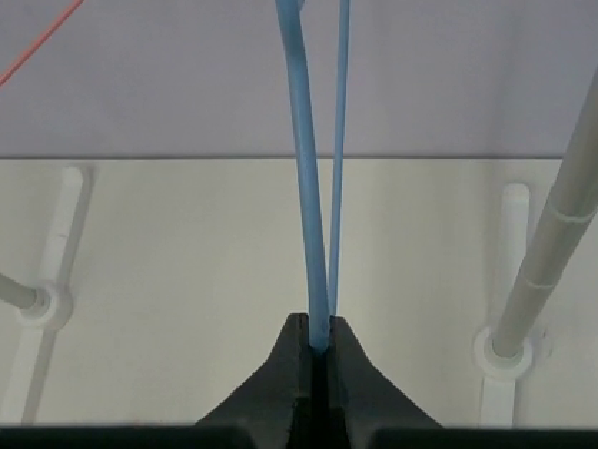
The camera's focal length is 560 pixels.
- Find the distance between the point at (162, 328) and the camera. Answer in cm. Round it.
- Approximately 63 cm.
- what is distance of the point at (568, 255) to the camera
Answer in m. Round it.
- About 0.28 m.
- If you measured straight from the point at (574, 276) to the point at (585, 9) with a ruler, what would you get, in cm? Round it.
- My estimate is 27 cm.
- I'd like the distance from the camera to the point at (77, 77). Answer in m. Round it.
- Roughly 0.60 m from the viewpoint.
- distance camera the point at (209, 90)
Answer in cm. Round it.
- Roughly 59 cm.
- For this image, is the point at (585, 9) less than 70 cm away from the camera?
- yes
